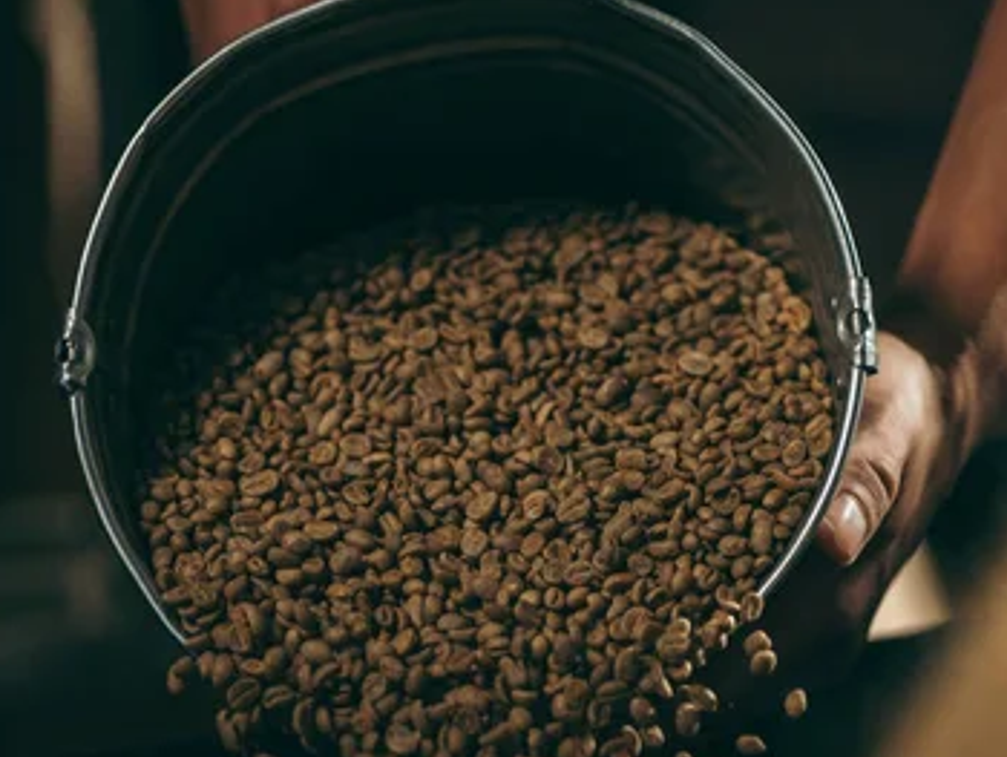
Q: How far back from the lens is the metal bucket at pixel (x=427, y=142)?
A. 1652 mm
B. 661 mm
C. 1045 mm
A: C
